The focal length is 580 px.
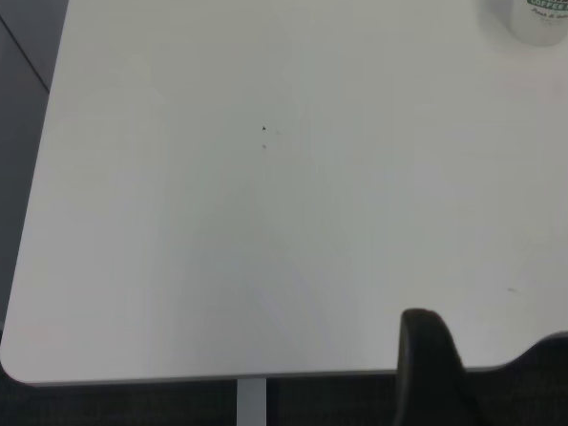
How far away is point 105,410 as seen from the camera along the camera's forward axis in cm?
131.4

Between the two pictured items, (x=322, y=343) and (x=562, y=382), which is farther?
(x=562, y=382)

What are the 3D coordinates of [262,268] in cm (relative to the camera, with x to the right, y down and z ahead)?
(-1.8, 4.9, 50.9)

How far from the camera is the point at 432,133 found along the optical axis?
21.91 inches

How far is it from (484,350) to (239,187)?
25.5 cm

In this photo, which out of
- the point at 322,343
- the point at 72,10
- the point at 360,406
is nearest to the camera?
the point at 322,343

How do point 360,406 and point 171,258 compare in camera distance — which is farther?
point 360,406

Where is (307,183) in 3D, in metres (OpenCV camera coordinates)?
(0.022, -0.027, 0.543)

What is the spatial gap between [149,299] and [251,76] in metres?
0.249

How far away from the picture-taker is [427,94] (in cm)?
57.7

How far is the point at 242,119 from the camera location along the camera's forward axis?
58.1 centimetres

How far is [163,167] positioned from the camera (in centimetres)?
56.3

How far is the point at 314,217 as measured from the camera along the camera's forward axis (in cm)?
52.7

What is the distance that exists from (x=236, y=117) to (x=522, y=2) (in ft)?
0.980

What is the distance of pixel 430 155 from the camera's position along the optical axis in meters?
0.546

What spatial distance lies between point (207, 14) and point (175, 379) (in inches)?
15.29

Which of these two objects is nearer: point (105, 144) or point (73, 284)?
point (73, 284)

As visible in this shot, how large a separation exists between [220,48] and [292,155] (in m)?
0.155

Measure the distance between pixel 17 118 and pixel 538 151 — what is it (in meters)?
0.783

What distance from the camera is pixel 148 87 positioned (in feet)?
1.994

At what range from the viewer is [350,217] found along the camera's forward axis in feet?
1.720

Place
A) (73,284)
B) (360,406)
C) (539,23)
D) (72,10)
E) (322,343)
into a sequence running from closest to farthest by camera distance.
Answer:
1. (322,343)
2. (73,284)
3. (539,23)
4. (72,10)
5. (360,406)

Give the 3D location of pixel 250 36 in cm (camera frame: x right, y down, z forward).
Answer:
(-3.5, -18.8, 62.7)
